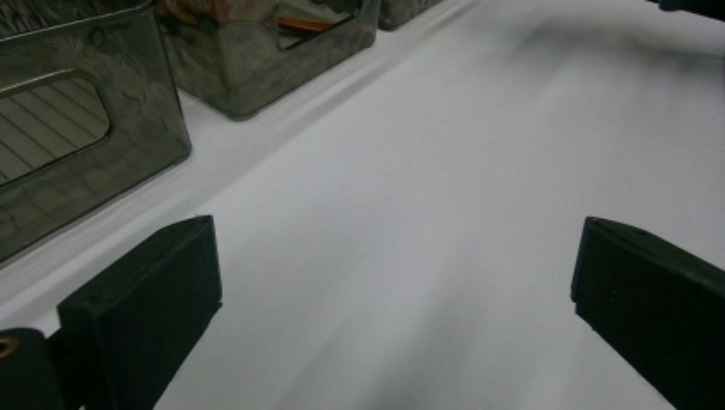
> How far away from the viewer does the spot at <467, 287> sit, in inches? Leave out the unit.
6
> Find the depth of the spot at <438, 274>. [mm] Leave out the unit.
166
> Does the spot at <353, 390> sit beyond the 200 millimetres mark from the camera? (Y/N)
N
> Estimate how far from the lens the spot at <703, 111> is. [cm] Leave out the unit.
29
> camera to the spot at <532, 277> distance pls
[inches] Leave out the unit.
7
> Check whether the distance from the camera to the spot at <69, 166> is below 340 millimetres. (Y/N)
Y
